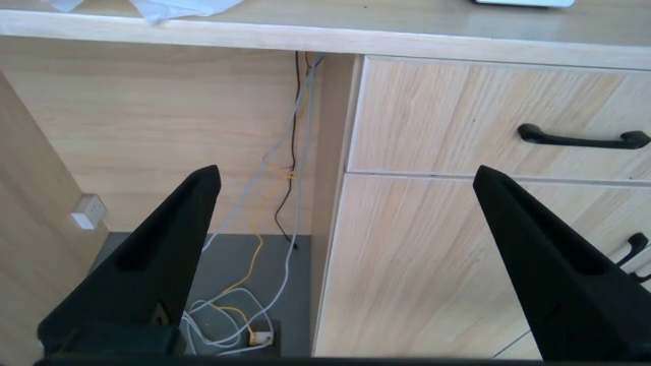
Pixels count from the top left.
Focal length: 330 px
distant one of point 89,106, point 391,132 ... point 89,106
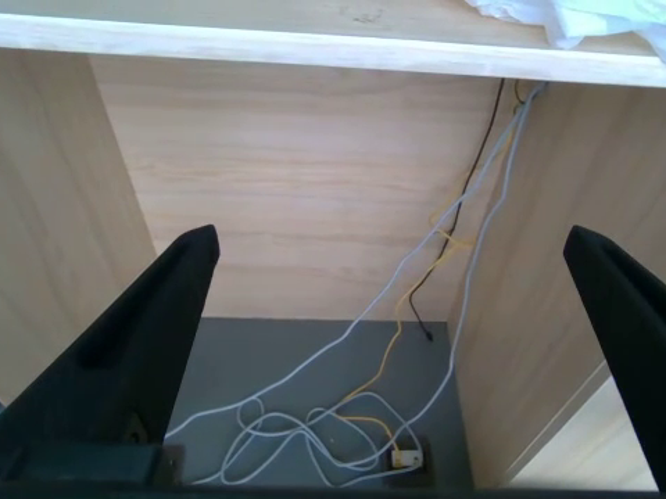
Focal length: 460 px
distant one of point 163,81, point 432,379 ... point 432,379
